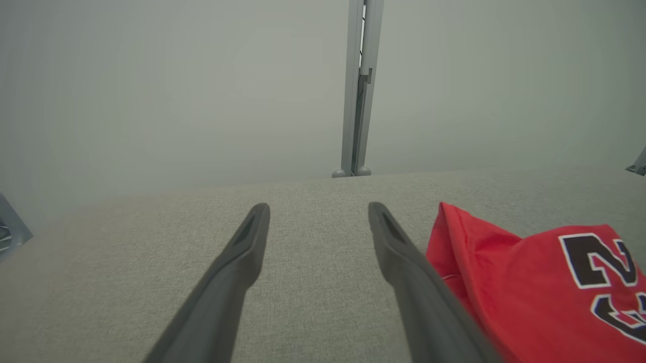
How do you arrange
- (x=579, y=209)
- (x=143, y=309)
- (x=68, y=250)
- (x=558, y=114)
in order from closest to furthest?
(x=143, y=309) < (x=68, y=250) < (x=579, y=209) < (x=558, y=114)

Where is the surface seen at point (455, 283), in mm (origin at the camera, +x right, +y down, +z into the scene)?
(102, 72, 191)

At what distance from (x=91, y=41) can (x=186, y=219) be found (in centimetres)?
50.4

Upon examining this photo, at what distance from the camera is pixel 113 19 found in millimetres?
477

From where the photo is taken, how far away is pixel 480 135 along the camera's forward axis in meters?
0.718

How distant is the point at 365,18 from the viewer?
547 millimetres

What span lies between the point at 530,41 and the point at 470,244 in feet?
2.311

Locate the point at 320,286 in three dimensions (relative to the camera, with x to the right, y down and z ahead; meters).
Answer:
(-0.003, 0.084, 0.219)

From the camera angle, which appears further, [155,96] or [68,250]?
[155,96]

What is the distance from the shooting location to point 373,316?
0.637ft

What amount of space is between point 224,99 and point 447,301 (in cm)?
63.9

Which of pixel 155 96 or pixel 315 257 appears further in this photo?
pixel 155 96

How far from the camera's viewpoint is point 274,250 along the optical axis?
0.257 m

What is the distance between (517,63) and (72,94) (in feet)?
3.558

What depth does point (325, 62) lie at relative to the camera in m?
0.572

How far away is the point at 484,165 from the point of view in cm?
77.2

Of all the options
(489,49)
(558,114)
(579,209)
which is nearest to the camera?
(579,209)

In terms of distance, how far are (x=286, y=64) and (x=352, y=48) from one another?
156 millimetres

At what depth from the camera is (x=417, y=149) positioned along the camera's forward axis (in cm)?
72.4

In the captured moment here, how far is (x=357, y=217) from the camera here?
1.007ft

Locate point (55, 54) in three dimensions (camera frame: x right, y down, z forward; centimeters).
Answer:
(-57.7, -29.4, 48.8)

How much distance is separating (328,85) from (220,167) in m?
0.360

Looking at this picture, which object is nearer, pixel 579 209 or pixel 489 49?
pixel 579 209
